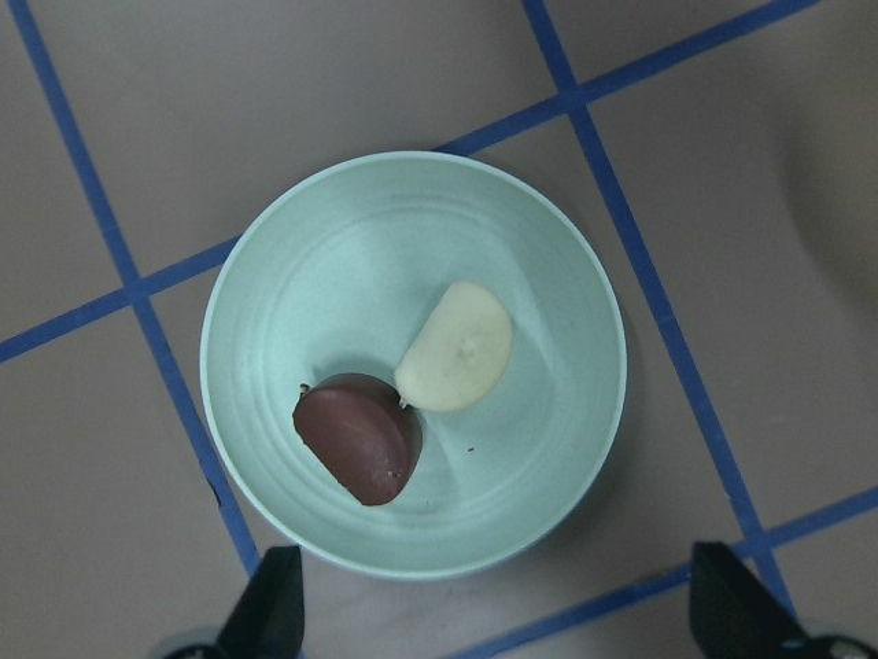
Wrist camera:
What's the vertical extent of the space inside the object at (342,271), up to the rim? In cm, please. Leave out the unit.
2.3
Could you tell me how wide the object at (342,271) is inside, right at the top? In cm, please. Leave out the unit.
19.2
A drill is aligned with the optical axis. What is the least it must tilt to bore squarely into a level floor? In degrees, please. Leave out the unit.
4
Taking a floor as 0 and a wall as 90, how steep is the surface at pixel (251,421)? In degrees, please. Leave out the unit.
39
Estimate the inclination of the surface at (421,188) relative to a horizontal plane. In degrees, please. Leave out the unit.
43
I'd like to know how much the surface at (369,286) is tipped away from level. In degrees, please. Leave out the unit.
2
